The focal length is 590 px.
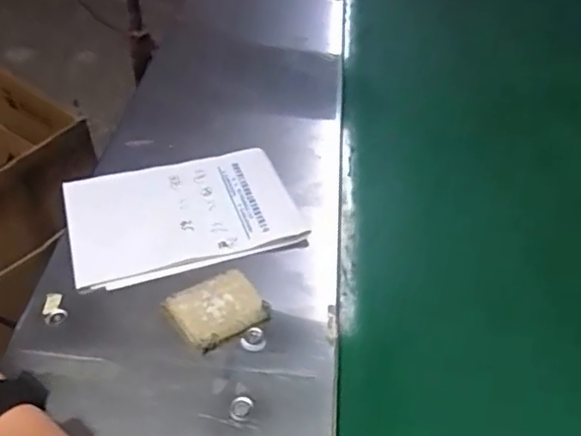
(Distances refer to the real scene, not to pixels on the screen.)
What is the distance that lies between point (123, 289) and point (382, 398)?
44.4 centimetres

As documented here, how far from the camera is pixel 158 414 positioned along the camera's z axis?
401 mm

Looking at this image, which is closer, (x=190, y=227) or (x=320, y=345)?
(x=320, y=345)

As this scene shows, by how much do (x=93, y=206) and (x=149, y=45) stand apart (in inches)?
38.00

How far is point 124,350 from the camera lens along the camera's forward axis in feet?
1.428

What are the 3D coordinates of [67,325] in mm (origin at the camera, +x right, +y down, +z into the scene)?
(-170, 82, 452)

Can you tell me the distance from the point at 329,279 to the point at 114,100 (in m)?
1.697

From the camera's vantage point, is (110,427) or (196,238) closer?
(110,427)

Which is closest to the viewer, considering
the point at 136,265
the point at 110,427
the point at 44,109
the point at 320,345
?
the point at 110,427

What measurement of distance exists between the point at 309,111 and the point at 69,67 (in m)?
1.050

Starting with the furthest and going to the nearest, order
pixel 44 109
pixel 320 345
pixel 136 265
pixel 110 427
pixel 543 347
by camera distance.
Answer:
1. pixel 44 109
2. pixel 543 347
3. pixel 136 265
4. pixel 320 345
5. pixel 110 427

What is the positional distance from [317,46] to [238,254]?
247.4 centimetres

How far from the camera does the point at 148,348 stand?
438mm

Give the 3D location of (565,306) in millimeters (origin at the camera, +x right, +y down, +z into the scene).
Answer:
(317, 102, 683)

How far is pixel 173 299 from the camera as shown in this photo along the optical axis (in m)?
0.456

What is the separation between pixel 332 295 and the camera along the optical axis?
484mm

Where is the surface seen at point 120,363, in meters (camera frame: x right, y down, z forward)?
(-0.123, 0.105, 0.427)

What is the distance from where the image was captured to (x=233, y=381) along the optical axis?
1.373 feet

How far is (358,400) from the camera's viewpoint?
0.806m

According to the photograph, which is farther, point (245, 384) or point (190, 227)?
point (190, 227)

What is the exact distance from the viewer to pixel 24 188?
868 millimetres

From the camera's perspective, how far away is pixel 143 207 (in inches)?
21.62
